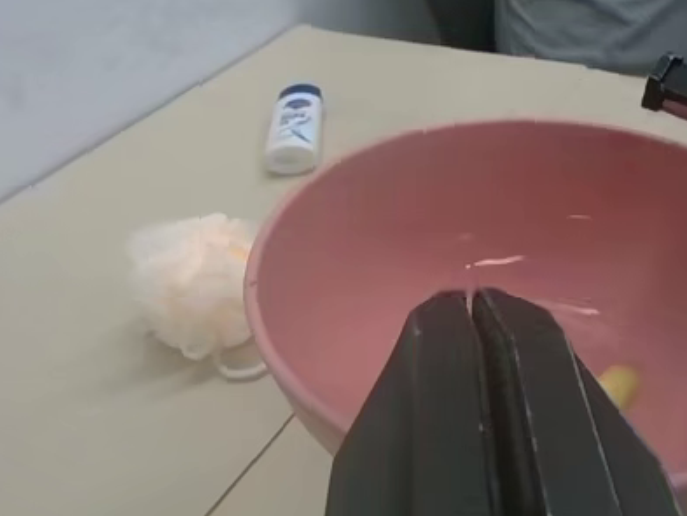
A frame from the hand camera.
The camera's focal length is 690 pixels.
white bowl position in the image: Can't see any white bowl
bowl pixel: (371, 217)
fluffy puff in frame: True
